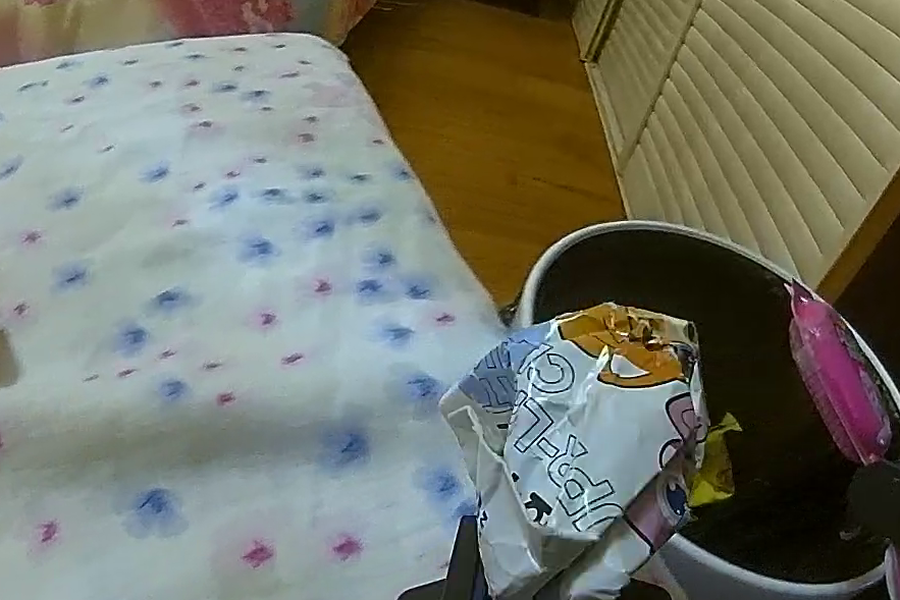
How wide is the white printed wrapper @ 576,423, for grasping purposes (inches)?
1.4 inches
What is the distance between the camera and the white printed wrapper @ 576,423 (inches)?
3.6 inches
